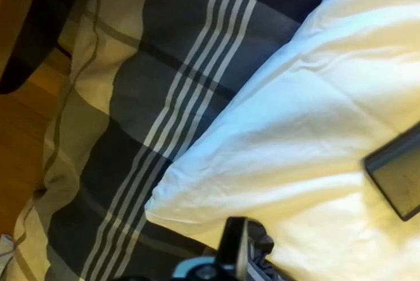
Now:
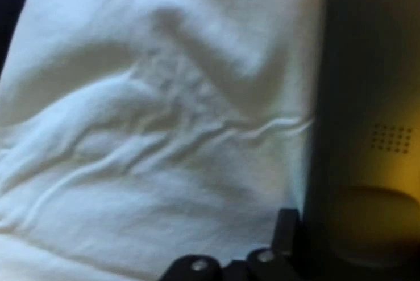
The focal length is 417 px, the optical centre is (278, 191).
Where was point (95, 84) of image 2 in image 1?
[399, 8]
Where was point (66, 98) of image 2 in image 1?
[379, 12]
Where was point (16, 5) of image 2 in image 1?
out of view
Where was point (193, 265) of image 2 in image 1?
on the gripper
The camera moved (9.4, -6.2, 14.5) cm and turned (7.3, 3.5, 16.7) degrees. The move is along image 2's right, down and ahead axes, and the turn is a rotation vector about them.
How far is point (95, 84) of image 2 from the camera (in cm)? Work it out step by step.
Same point in image 1: (399, 8)
Lens distortion: small
With the camera's turn undone = (399, 8) rotated by (-7.3, -3.5, -16.7) degrees = (320, 48)
Parallax in x = 320 - 95 = 225 px
Pixels from centre = 320 - 278 = 42 px
Depth = (focal length * move right - pixels from centre * move ahead) / parallax = (417 * 9.4 - 42 * 14.5) / 225 = (3919.8 - 609) / 225 = 3310.8 / 225 = 14.7 cm
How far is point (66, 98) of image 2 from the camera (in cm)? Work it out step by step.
Same point in image 1: (379, 12)
Lens distortion: small
With the camera's turn undone = (379, 12) rotated by (-7.3, -3.5, -16.7) degrees = (304, 56)
Parallax in x = 304 - 66 = 238 px
Pixels from centre = 304 - 278 = 26 px
Depth = (focal length * move right - pixels from centre * move ahead) / parallax = (417 * 9.4 - 26 * 14.5) / 238 = (3919.8 - 377) / 238 = 3542.8 / 238 = 14.9 cm
